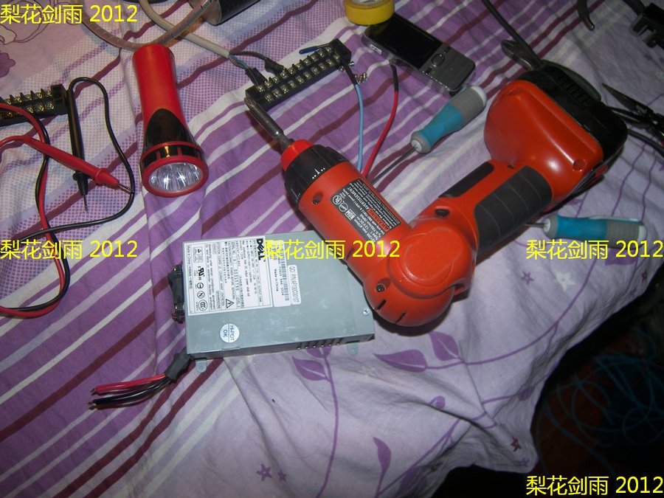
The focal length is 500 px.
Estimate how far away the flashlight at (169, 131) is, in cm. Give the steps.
Edge pixels: (137, 49), (181, 196)
True span parallel to the image plane ≈ 13.2 cm
Span in the image = √((181 - 137)² + (196 - 49)²) = 153 px
Distance from the camera = focal length × true span / span in the image = 500 × 13.2 / 153 = 43.1 cm
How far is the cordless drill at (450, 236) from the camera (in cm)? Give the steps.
Edge pixels: (252, 118), (620, 120)
True span parallel to the image plane ≈ 32.3 cm
Span in the image = √((620 - 252)² + (120 - 118)²) = 368 px
Distance from the camera = focal length × true span / span in the image = 500 × 32.3 / 368 = 43.9 cm
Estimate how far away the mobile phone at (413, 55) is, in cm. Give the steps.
Edge pixels: (369, 26), (465, 84)
True span parallel to the image plane ≈ 11.1 cm
Span in the image = √((465 - 369)² + (84 - 26)²) = 112 px
Distance from the camera = focal length × true span / span in the image = 500 × 11.1 / 112 = 49.6 cm
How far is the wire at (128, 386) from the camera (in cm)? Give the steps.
Edge pixels: (91, 391), (162, 378)
True span parallel to the image plane ≈ 5.3 cm
Span in the image = √((162 - 91)² + (391 - 378)²) = 72 px
Distance from the camera = focal length × true span / span in the image = 500 × 5.3 / 72 = 36.8 cm
